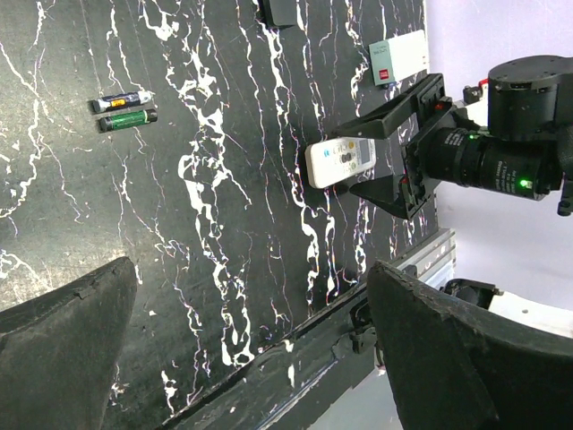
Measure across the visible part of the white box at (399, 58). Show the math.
True span: about 5.7 cm
Edges: (394, 38), (405, 78)
Apparent span = sqrt((405 - 394)^2 + (78 - 38)^2) = 41 px
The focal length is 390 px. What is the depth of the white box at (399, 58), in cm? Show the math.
Distance from the camera = focal length * true span / apparent span = 390 * 5.7 / 41 = 54.2 cm
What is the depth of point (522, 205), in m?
0.684
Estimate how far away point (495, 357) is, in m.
0.070
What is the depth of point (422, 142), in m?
0.393
